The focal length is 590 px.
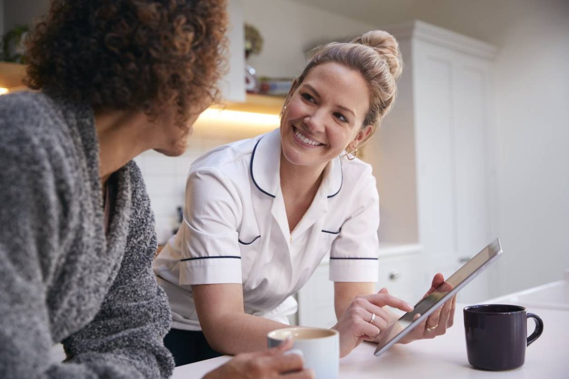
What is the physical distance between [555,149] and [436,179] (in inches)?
37.8

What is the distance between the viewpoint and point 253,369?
2.41 ft

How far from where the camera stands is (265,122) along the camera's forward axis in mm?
3627

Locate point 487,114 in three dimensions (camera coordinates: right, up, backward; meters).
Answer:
(1.46, 0.54, -4.27)

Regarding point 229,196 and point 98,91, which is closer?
point 98,91

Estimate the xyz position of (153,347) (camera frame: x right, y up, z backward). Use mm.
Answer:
(-209, -252, -943)

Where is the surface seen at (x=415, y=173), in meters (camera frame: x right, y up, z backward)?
(0.80, 0.10, -3.63)

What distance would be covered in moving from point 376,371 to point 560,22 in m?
3.80

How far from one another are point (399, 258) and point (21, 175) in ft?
9.63

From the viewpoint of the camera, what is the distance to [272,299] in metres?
1.52

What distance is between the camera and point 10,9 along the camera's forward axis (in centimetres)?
271

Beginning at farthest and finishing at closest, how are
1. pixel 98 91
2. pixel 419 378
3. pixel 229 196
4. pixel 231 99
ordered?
pixel 231 99
pixel 229 196
pixel 419 378
pixel 98 91

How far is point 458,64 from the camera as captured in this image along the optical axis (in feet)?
13.1

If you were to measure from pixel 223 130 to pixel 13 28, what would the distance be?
4.02 feet

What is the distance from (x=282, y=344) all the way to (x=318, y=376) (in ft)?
0.26

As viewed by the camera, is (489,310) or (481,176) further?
(481,176)

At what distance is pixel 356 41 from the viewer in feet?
5.11

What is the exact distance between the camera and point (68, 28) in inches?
30.9

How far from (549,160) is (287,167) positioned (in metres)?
3.21

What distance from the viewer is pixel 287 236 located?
1438 millimetres

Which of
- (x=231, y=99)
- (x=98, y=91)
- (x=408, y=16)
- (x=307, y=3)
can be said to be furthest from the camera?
(x=408, y=16)

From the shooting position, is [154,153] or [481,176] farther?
[481,176]

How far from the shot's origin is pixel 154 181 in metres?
3.14
